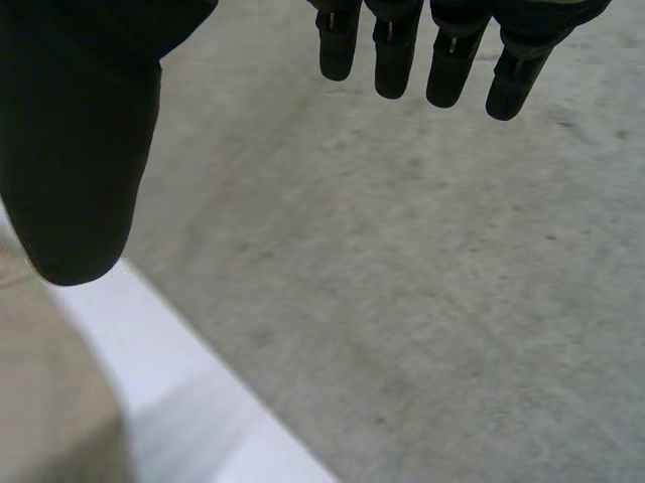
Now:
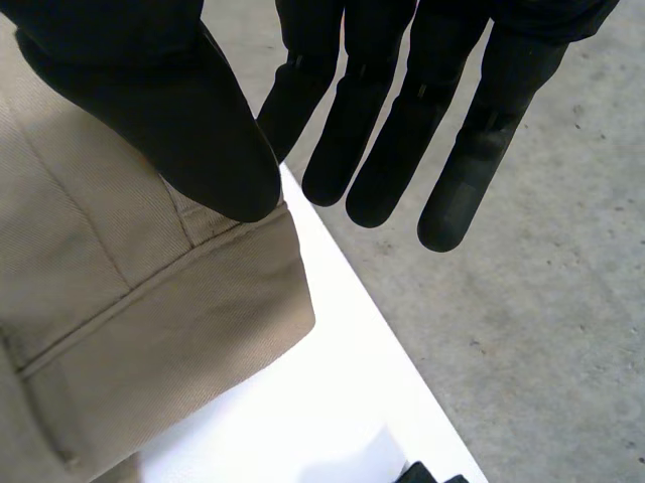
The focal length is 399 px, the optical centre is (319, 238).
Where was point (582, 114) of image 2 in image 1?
[419, 166]
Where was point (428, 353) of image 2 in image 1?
[335, 446]
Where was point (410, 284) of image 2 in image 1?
[298, 372]
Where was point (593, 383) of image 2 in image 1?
[501, 431]
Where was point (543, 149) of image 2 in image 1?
[394, 204]
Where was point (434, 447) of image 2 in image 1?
out of view
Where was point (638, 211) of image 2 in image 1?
[491, 249]
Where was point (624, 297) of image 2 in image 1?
[503, 334]
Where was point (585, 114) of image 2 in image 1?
[422, 166]
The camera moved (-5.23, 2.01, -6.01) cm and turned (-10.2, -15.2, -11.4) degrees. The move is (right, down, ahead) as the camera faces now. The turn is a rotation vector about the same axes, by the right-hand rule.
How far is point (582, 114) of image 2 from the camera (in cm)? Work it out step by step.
Match in image 1: (419, 166)
Lens distortion: small
With the camera's turn undone = (419, 166) rotated by (10.2, 15.2, 11.4) degrees = (574, 113)
Disparity in x = 574 - 582 = -8 px, too small to triangulate
Depth ≈ 52.0 cm
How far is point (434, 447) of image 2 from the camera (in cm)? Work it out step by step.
Match in image 1: out of view, so can't triangulate
Depth ≈ 56.1 cm
